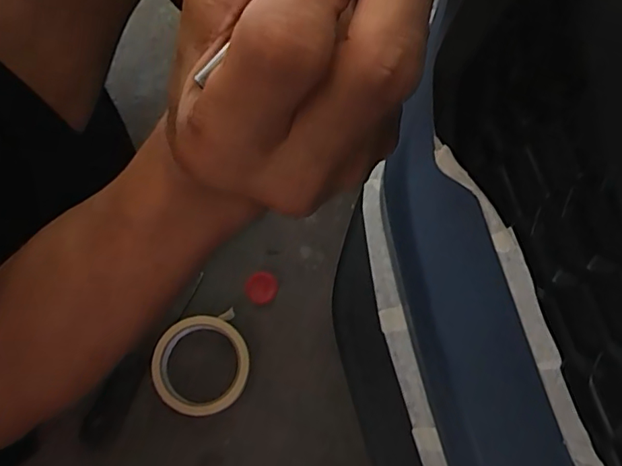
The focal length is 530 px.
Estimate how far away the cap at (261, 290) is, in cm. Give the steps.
Edges: (261, 271), (261, 305)
Real span ≈ 3.7 cm
Span in the image = 305 - 271 = 34 px
Depth = focal length × real span / span in the image = 530 × 3.7 / 34 = 57.7 cm
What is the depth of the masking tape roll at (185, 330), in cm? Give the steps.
Edges: (200, 314), (200, 416)
Real span ≈ 10.5 cm
Span in the image = 416 - 314 = 102 px
Depth = focal length × real span / span in the image = 530 × 10.5 / 102 = 54.6 cm
